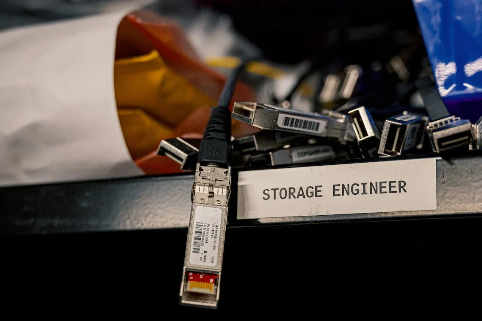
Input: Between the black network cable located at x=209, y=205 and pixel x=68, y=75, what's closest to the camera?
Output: the black network cable located at x=209, y=205
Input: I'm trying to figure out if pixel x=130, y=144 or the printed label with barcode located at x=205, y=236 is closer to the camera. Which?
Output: the printed label with barcode located at x=205, y=236
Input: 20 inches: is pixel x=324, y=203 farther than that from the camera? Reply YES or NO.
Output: NO
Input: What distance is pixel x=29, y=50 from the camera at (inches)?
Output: about 12.8 inches
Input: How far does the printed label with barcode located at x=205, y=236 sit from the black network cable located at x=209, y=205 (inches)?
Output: about 0.5 inches
